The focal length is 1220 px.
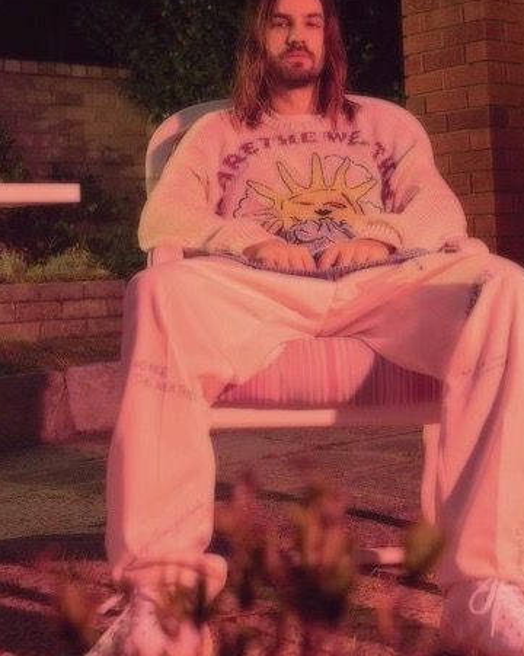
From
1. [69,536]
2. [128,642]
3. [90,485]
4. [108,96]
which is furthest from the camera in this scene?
[108,96]

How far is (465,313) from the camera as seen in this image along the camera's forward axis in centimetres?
201

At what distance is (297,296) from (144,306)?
1.05 feet

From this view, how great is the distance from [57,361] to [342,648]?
11.3 ft

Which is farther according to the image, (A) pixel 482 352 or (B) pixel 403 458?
(B) pixel 403 458

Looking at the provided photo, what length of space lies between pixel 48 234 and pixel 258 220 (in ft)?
17.8

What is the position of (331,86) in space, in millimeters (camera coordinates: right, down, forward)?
(155, -543, 2702)

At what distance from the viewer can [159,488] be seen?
190 centimetres

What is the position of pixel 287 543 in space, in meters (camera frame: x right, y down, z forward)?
(0.06, 0.47, 2.68)

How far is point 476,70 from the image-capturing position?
18.4 feet

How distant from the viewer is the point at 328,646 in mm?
1909

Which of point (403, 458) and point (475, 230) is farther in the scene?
point (475, 230)

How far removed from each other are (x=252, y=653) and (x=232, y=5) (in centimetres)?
790

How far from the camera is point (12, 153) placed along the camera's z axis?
791 cm

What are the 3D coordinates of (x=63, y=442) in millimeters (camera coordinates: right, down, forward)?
(-779, 449, 4847)

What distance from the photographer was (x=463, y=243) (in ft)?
7.76

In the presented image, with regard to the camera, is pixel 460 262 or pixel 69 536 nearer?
pixel 460 262

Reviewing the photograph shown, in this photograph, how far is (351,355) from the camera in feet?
7.14

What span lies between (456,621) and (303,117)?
1.24 m

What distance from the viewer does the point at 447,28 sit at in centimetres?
576

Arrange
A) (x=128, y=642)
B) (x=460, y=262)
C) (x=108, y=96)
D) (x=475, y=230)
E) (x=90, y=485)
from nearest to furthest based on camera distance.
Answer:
(x=128, y=642) → (x=460, y=262) → (x=90, y=485) → (x=475, y=230) → (x=108, y=96)

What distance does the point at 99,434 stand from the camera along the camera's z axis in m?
5.00

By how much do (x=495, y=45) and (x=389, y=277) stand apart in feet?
12.2
